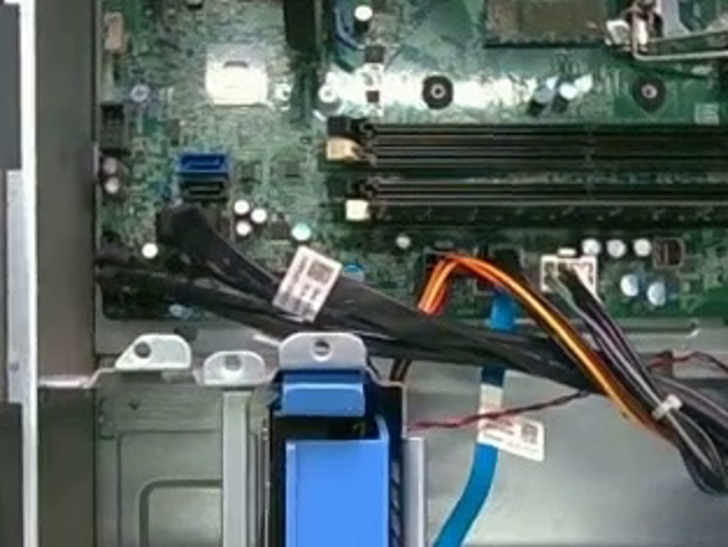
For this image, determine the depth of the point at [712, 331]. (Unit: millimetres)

Maybe 347mm.

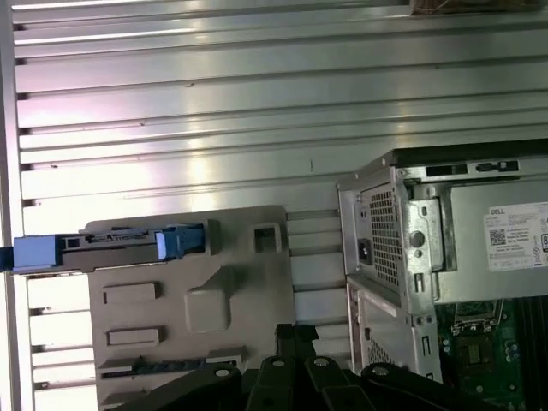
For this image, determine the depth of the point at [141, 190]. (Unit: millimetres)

Maybe 376mm.

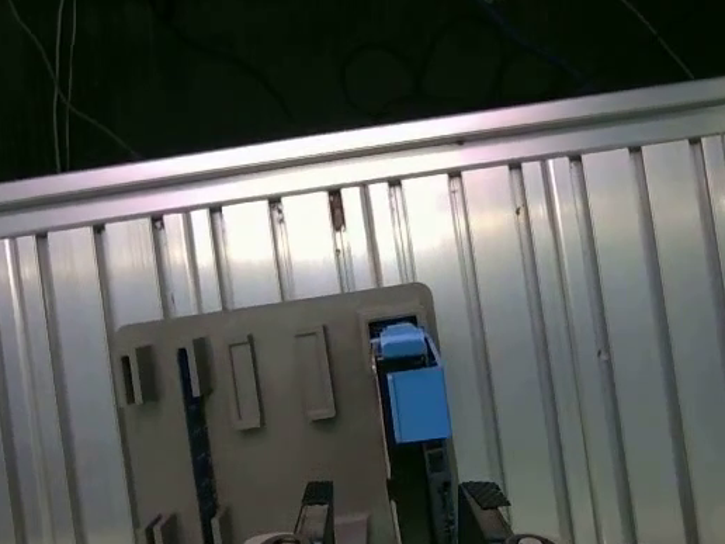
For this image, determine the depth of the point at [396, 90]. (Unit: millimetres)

Maybe 1214mm.

